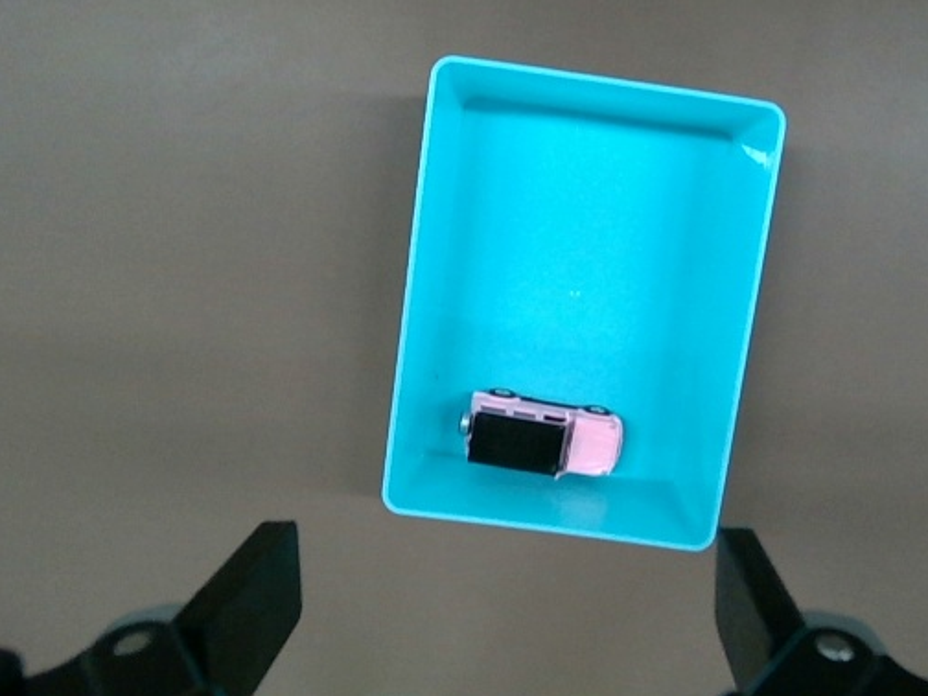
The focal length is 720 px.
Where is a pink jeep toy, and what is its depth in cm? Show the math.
Position in the image: (512, 431)
Endpoints: (463, 421), (619, 448)
Apparent size = sqrt((619 - 463)**2 + (448 - 421)**2) = 158 px
True size ~ 12.6 cm
Depth = focal length * true size / apparent size = 720 * 12.6 / 158 = 57.4 cm
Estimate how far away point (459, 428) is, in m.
0.592
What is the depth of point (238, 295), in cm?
58.5
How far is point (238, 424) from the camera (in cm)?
59.7
